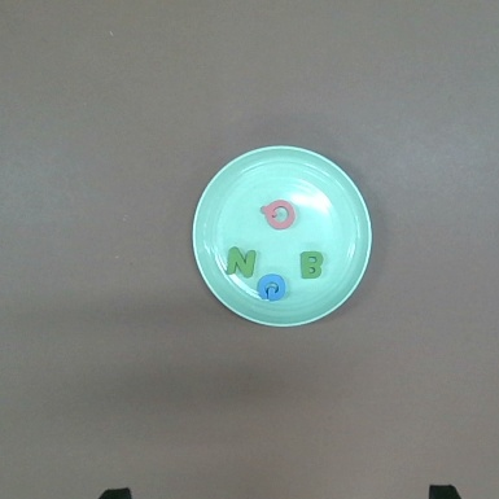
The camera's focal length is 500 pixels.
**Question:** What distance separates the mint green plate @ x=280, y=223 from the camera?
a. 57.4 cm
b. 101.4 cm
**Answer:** a

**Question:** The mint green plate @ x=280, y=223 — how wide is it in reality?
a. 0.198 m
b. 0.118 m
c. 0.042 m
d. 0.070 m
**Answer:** a

